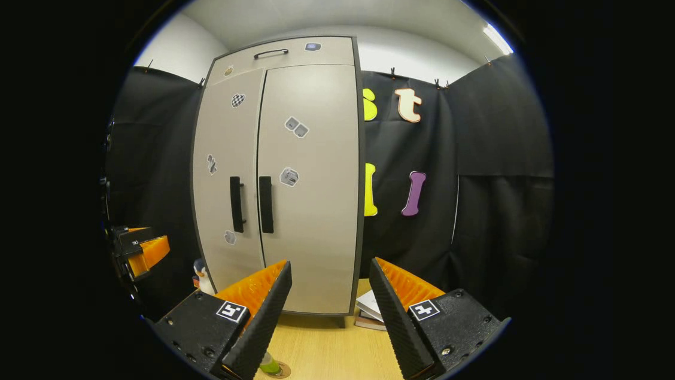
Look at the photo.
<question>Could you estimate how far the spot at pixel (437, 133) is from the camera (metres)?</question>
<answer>0.997 metres</answer>
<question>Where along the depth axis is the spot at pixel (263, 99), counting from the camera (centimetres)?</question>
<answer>38.1 centimetres</answer>
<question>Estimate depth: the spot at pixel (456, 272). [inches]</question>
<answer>33.5 inches</answer>
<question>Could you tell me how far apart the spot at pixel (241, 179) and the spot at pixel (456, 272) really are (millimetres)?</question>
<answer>1296 millimetres</answer>
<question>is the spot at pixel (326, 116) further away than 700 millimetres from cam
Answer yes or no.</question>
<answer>no</answer>
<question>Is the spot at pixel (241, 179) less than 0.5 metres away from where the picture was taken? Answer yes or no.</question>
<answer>yes</answer>
